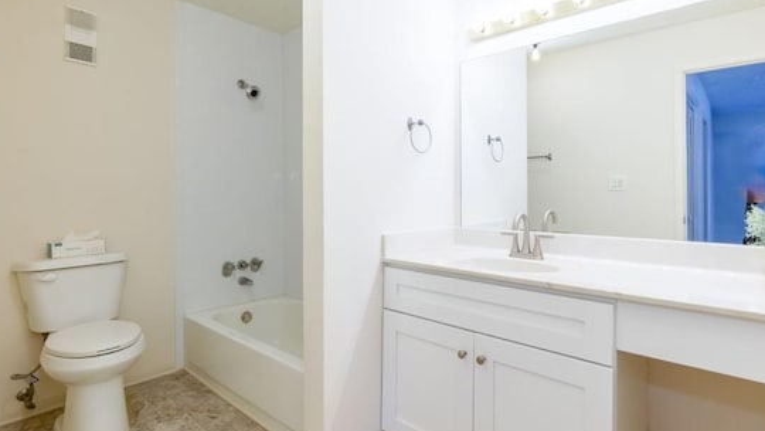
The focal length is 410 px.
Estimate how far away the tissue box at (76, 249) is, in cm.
213.3
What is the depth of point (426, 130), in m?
1.88
